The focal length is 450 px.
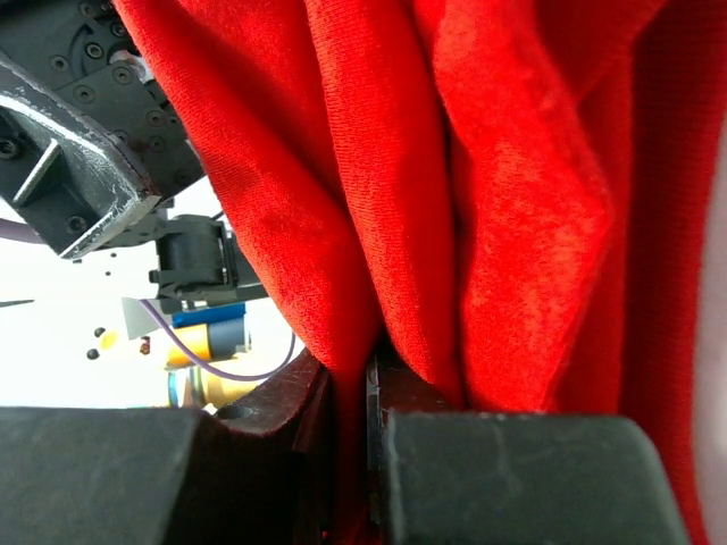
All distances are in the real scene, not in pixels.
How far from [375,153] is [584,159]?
0.040 meters

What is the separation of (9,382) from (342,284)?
103.15 inches

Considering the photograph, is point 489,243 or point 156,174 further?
point 156,174

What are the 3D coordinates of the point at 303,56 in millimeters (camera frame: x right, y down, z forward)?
(-15, -48, 99)

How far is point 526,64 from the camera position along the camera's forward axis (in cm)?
7.4

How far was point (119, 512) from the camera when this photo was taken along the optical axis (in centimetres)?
2.9

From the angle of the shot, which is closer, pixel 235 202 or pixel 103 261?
pixel 235 202

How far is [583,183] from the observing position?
77 millimetres

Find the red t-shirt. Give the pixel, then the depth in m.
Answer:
[511,204], 0.085 m

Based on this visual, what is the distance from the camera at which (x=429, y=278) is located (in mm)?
98

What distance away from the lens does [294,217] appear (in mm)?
103

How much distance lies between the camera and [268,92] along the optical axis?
0.102 m

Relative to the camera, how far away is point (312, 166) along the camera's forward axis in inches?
4.22

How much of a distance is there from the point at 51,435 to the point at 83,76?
0.598 ft

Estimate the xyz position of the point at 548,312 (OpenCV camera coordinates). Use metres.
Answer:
(0.034, 0.008, 0.087)

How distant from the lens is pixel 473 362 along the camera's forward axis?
0.100m

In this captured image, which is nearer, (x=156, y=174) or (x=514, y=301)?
(x=514, y=301)

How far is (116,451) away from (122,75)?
180mm
